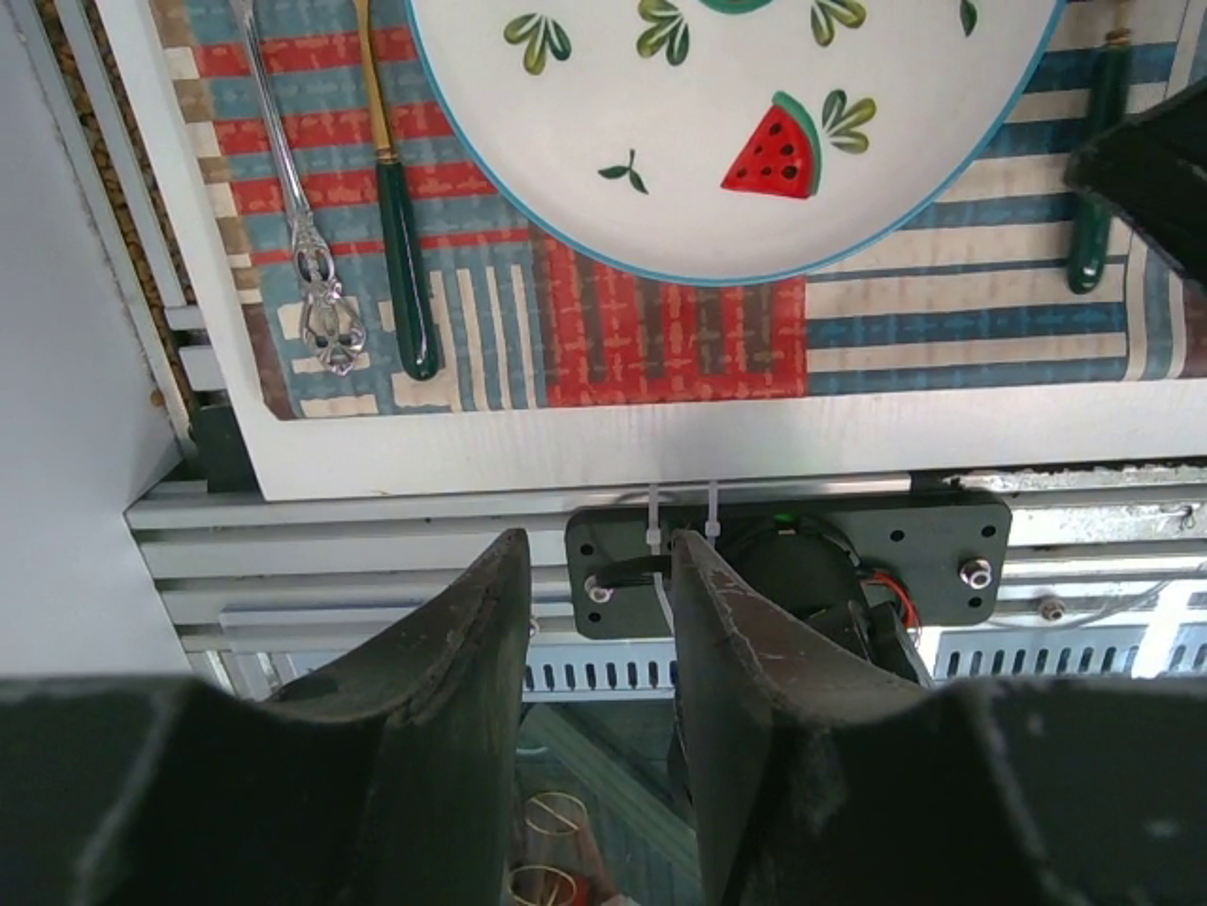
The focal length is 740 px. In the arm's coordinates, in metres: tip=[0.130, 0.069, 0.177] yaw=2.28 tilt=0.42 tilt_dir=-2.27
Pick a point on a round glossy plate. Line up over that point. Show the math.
Round glossy plate: pixel (689, 140)
Where the gripper would land: (630, 318)
Error right in the image ≈ 0.020 m
Error up in the image ≈ 0.067 m
Image right, in the arm's axes = (cos(yaw), sin(yaw)) = (cos(2.28), sin(2.28)) = (-0.651, 0.759)
Image up, in the arm's axes = (-sin(yaw), cos(yaw)) = (-0.759, -0.651)
Move = error right × image right + error up × image up = 0.020 × (-0.651, 0.759) + 0.067 × (-0.759, -0.651) = (-0.064, -0.028) m
New position = tip + move = (0.130, 0.069) + (-0.064, -0.028) = (0.066, 0.041) m
Distance to move = √((-0.064)² + (-0.028)²) = 0.070 m
Lined up to begin with (within 0.02 m)? 0.070 ≥ 0.02, so no
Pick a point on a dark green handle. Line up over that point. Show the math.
Dark green handle: pixel (404, 259)
Where the gripper would land: (630, 318)
Error right in the image ≈ -0.086 m
Error up in the image ≈ 0.025 m
Image right, in the arm's axes = (cos(yaw), sin(yaw)) = (cos(2.28), sin(2.28)) = (-0.651, 0.759)
Image up, in the arm's axes = (-sin(yaw), cos(yaw)) = (-0.759, -0.651)
Move = error right × image right + error up × image up = -0.086 × (-0.651, 0.759) + 0.025 × (-0.759, -0.651) = (0.037, -0.082) m
New position = tip + move = (0.130, 0.069) + (0.037, -0.082) = (0.167, -0.013) m
Distance to move = √(0.037² + (-0.082)²) = 0.090 m
Lined up to begin with (within 0.02 m)? 0.090 ≥ 0.02, so no
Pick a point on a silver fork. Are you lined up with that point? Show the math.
Silver fork: pixel (329, 325)
Where the gripper would land: (630, 318)
Error right in the image ≈ -0.122 m
Error up in the image ≈ -0.002 m
Image right, in the arm's axes = (cos(yaw), sin(yaw)) = (cos(2.28), sin(2.28)) = (-0.651, 0.759)
Image up, in the arm's axes = (-sin(yaw), cos(yaw)) = (-0.759, -0.651)
Move = error right × image right + error up × image up = -0.122 × (-0.651, 0.759) + (-0.002) × (-0.759, -0.651) = (0.081, -0.091) m
New position = tip + move = (0.130, 0.069) + (0.081, -0.091) = (0.211, -0.022) m
Distance to move = √(0.081² + (-0.091)²) = 0.122 m
Lined up (within 0.02 m)? 0.122 ≥ 0.02, so no
